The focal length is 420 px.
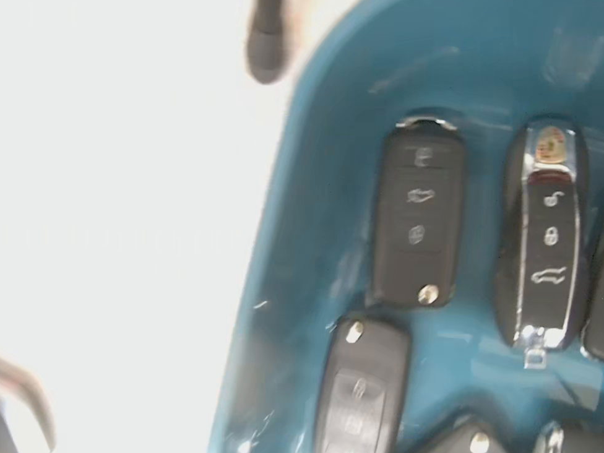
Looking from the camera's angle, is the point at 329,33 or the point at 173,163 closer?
the point at 329,33

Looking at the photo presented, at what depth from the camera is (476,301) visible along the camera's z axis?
0.165 m

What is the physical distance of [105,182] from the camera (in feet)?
0.731

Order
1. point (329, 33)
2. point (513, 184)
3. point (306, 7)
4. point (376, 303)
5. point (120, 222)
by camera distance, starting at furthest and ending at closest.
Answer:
point (120, 222)
point (306, 7)
point (376, 303)
point (513, 184)
point (329, 33)

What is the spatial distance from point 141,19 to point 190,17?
0.026 metres

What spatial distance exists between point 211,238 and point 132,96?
77mm

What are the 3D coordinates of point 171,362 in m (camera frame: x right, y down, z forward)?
(-0.064, 0.064, 0.207)

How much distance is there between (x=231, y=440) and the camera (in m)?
0.130

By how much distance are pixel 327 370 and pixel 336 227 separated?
0.055 meters

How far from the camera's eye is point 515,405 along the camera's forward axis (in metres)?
0.158

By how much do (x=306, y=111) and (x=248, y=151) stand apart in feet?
0.277

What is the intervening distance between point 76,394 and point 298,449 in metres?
0.123

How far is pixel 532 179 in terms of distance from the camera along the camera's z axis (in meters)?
0.147

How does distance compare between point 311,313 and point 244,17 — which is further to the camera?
point 244,17

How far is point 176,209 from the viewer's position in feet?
0.694

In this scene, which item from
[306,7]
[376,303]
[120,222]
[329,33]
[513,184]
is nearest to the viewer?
[329,33]

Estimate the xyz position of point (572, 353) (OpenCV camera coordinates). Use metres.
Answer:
(0.109, 0.047, 0.153)

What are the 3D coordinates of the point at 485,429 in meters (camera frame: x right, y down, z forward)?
(0.072, 0.074, 0.149)

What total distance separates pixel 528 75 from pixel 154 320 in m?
0.190

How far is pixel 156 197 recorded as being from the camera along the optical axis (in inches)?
8.45

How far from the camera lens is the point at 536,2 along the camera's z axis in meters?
0.114

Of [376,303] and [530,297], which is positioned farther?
[376,303]

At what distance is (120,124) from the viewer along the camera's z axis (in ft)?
0.730
